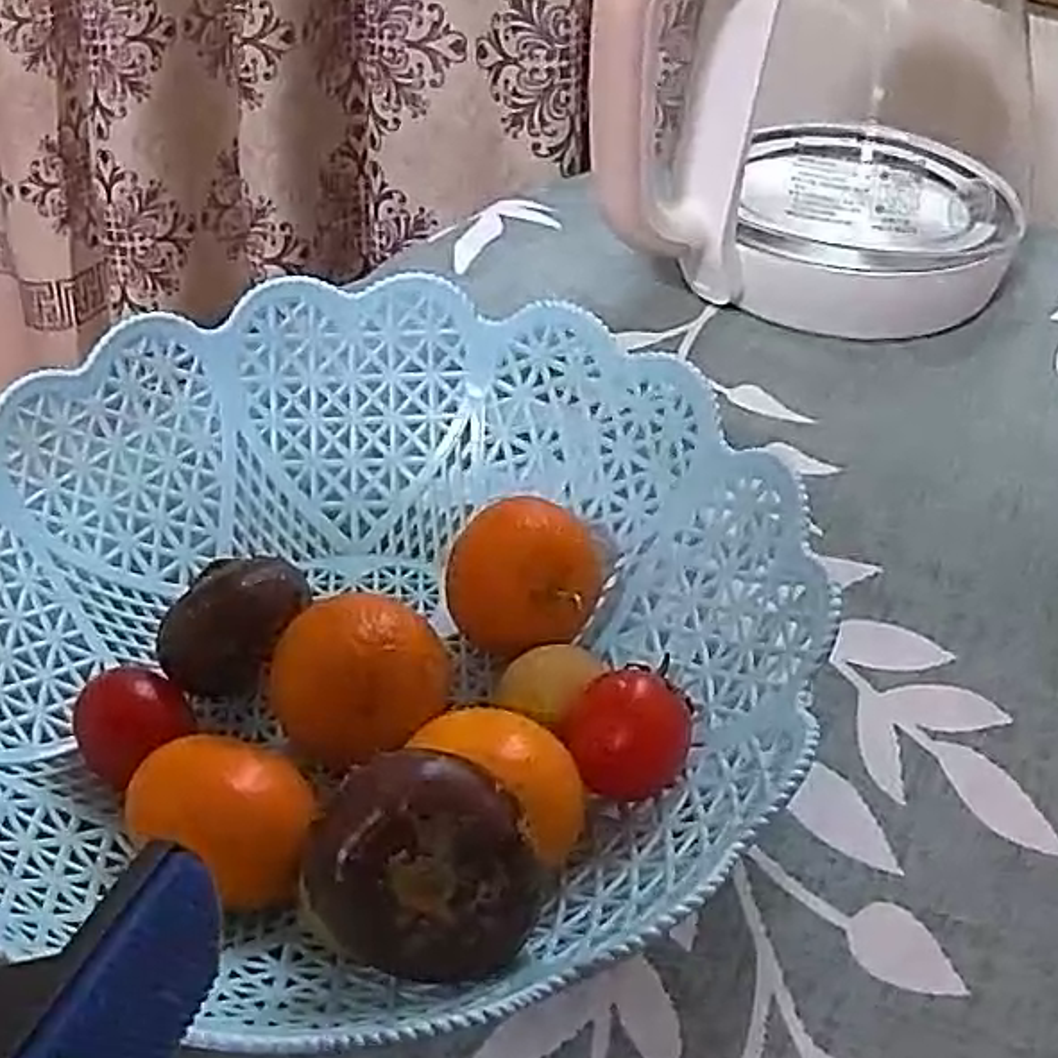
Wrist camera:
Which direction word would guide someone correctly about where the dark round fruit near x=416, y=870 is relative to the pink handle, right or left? left
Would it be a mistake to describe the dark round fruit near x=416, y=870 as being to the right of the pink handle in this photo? yes
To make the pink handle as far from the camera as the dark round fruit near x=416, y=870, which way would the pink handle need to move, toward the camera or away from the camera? toward the camera
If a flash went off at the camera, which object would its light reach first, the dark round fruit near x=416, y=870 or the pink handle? the dark round fruit
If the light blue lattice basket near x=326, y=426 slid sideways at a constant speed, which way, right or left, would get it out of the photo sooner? left
